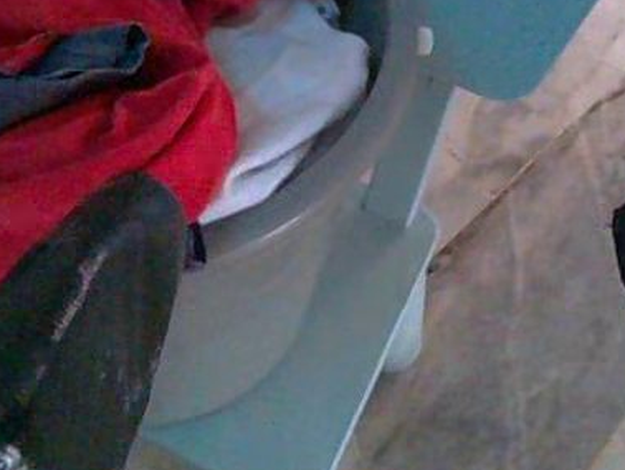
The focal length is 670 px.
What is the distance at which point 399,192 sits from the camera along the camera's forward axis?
0.584 m

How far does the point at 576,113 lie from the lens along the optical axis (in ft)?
3.422

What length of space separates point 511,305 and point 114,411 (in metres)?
0.857

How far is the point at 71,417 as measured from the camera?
6.9cm

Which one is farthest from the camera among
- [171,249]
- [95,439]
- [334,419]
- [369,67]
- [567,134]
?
[567,134]

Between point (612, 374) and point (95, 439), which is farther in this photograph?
point (612, 374)

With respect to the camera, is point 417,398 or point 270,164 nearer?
point 270,164

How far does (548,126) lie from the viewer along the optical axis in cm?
102.8

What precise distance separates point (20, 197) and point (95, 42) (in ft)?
0.203

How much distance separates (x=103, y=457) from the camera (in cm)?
7.7

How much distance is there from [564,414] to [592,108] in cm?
51.0

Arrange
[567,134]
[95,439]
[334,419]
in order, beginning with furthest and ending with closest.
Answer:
[567,134] → [334,419] → [95,439]

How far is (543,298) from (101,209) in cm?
87.9

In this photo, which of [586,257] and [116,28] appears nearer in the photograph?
[116,28]

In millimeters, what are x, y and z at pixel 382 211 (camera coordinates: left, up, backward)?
(-65, 23, -607)

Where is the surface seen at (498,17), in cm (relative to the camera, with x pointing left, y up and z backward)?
(-12.1, 14.1, -41.2)

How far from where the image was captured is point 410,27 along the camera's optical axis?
11.98 inches

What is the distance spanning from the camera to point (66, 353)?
6.8 cm

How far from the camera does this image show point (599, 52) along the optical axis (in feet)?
3.653

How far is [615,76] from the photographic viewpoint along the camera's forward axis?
108.7 cm

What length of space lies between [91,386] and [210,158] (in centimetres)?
15.0

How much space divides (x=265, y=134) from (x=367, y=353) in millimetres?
326

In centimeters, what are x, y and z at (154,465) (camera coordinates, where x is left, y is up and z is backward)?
(17.3, -25.2, -77.2)
